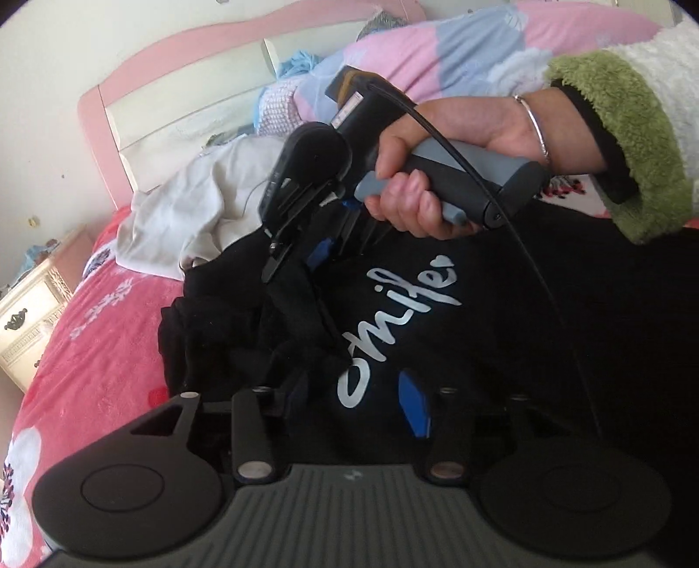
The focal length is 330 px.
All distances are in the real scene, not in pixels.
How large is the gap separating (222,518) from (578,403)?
7.33 inches

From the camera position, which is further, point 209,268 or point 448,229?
point 209,268

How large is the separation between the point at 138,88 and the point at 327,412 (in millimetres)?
1230

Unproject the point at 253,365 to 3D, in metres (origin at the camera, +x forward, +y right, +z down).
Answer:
(0.237, -0.076, 0.053)

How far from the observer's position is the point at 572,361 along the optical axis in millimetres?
168

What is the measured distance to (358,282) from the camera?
28.3 centimetres

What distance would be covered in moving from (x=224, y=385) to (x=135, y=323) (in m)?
0.199

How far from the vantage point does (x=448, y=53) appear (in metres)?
0.338

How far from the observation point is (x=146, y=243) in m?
0.503

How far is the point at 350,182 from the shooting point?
0.216m

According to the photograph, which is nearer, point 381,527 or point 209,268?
point 381,527

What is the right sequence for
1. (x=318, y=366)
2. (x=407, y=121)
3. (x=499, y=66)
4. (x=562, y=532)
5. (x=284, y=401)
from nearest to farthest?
(x=562, y=532) → (x=284, y=401) → (x=407, y=121) → (x=318, y=366) → (x=499, y=66)

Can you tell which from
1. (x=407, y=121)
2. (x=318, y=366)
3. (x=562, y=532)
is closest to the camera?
(x=562, y=532)

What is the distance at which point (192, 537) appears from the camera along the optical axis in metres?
0.038

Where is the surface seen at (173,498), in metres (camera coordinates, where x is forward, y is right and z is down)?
(0.046, -0.034, 0.038)

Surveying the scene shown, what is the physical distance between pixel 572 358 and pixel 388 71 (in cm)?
45.1

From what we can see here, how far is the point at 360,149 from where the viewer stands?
0.202 m

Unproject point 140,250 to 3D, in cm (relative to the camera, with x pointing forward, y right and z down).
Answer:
(49.2, -38.4, -8.4)

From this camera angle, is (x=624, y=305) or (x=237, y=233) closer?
(x=624, y=305)

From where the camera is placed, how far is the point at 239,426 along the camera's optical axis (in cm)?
7.6

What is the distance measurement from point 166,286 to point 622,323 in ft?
1.617

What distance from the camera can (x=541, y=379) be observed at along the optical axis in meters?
0.167

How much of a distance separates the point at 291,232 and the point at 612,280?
10.12 inches
